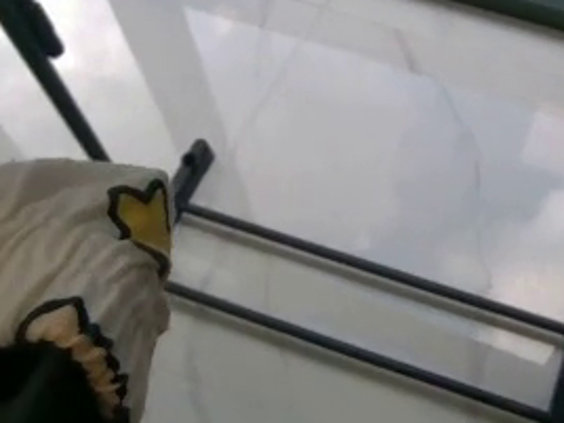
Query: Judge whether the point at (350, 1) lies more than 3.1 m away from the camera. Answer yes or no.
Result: No
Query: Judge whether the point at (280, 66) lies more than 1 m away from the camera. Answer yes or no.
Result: Yes
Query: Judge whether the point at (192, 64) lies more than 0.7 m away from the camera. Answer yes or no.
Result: Yes
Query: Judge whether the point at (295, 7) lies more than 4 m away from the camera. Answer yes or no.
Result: No
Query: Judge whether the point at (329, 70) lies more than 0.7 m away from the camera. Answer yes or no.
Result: Yes
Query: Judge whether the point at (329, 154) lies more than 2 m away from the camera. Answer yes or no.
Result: No
